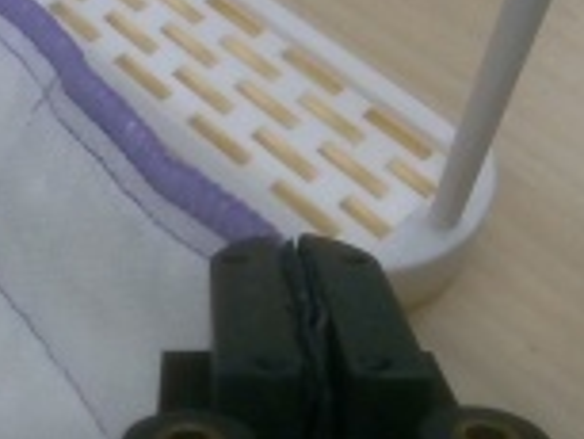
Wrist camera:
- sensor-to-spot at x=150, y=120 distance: 225 millimeters
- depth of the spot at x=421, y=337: 210 millimeters
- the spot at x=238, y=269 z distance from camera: 97 millimeters
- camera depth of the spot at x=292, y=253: 108 millimeters
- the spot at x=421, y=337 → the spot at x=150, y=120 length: 92 millimeters
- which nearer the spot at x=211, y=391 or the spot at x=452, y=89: The spot at x=211, y=391
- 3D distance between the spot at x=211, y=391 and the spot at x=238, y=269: 23 millimeters
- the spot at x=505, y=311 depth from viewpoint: 216 millimeters
